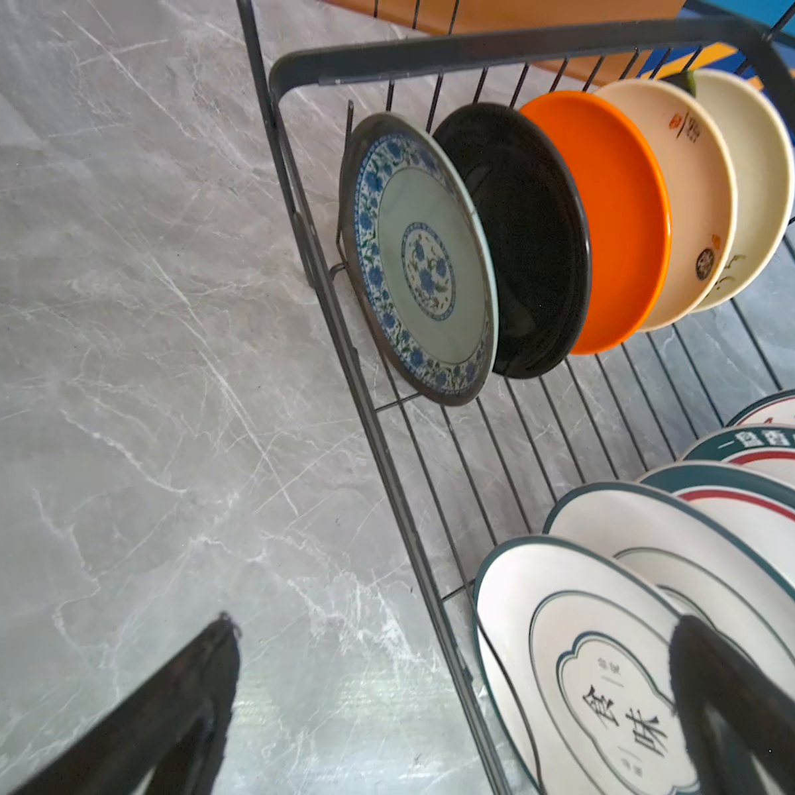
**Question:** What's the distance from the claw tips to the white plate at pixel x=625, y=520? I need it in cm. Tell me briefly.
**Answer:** 14.8 centimeters.

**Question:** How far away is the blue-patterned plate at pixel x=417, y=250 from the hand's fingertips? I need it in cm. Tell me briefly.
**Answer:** About 20.9 centimeters straight-line.

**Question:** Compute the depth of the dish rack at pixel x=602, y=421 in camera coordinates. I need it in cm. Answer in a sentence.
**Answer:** It's roughly 35.5 centimeters from the lens.

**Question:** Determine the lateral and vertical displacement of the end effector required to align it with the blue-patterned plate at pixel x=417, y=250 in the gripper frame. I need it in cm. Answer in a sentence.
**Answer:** Go 2.0 centimeters to the left and 4.0 centimeters up.

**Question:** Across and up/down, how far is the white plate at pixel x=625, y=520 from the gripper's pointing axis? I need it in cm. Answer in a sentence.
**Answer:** The in-plane displacement from the gripper axis to the white plate at pixel x=625, y=520 amounts to 8.4 centimeters to the right and 6.2 centimeters down.

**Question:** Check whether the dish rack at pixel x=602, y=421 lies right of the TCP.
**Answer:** yes

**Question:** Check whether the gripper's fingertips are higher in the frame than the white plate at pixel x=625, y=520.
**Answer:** No.

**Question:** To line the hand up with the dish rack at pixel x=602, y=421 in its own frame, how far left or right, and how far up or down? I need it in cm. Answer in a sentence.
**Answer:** To center the dish rack at pixel x=602, y=421 on the tool axis, the gripper moves 12.0 centimeters to the right and 9.2 centimeters down.

